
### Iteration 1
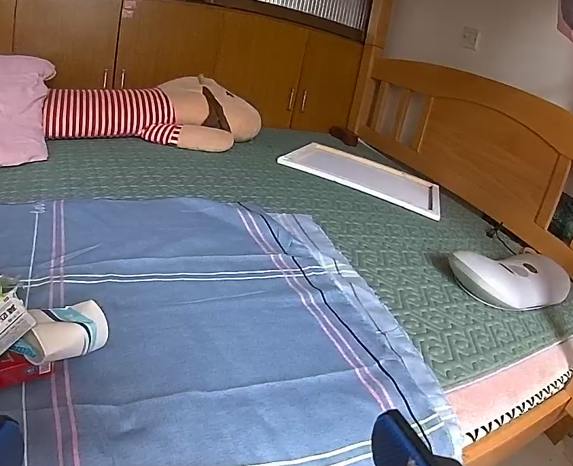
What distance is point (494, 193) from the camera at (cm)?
127.4 centimetres
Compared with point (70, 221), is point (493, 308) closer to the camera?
no
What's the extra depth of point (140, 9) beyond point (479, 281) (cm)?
60.4 centimetres
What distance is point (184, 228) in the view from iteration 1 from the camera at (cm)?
69.0 centimetres

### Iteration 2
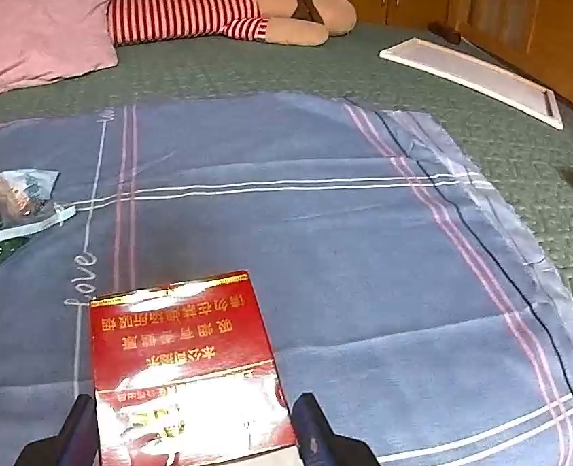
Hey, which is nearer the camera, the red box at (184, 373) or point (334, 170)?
the red box at (184, 373)
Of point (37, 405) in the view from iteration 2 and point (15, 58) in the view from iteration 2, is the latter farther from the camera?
yes
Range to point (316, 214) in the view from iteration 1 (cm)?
91.6 centimetres
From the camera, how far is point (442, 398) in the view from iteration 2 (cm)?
27.6 centimetres
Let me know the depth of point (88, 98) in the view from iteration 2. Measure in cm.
65.7 centimetres
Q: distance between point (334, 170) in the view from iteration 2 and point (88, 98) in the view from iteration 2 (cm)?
45.9 centimetres
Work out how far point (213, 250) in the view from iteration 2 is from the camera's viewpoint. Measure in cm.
36.8 centimetres
